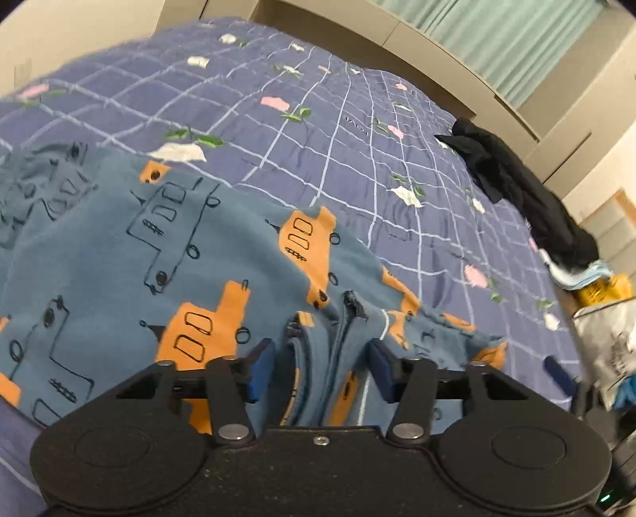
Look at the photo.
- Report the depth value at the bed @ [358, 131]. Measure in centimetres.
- 46.2 centimetres
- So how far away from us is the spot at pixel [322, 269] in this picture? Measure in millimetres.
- 218 millimetres
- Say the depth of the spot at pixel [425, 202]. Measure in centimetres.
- 40.3 centimetres
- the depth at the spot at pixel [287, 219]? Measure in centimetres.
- 22.8 centimetres
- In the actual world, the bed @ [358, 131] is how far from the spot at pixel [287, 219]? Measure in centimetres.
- 32.0 centimetres
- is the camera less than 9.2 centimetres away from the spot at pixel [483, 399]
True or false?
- true
